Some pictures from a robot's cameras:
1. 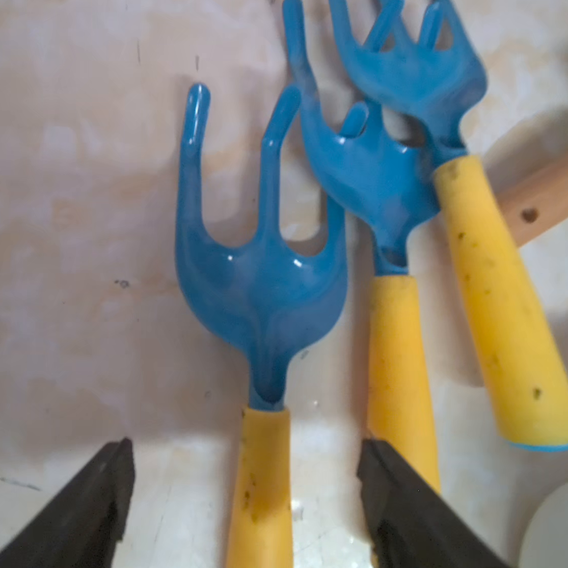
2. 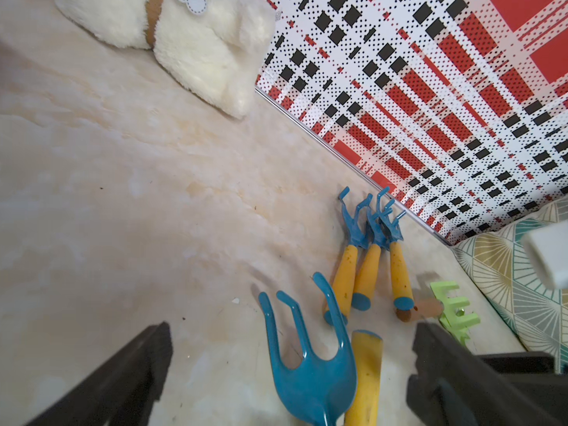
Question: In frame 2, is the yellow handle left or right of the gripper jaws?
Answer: right

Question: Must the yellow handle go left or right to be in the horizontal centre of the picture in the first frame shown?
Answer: left

